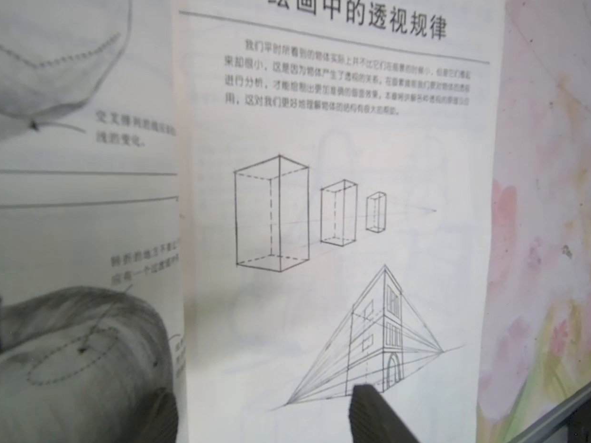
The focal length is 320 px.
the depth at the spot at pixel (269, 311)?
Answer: Its depth is about 13.8 cm.
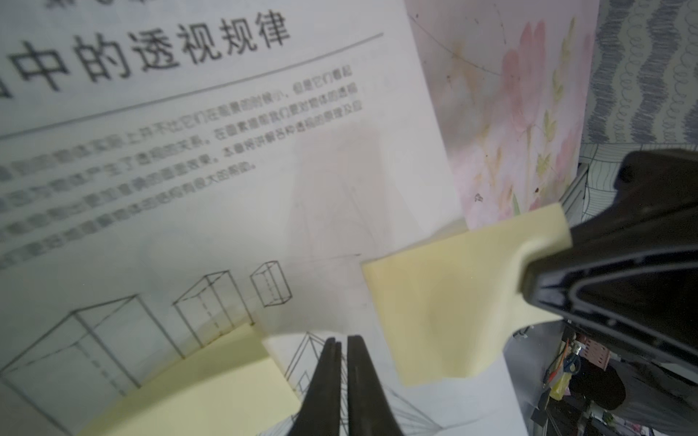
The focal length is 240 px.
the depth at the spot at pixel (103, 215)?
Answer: Its depth is about 6.8 cm.
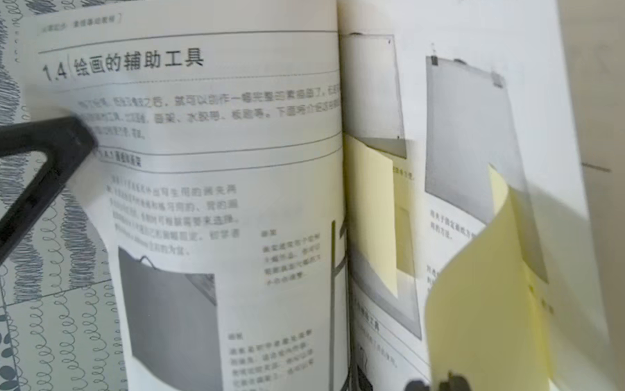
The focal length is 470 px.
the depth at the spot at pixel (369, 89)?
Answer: Its depth is about 20.6 cm.
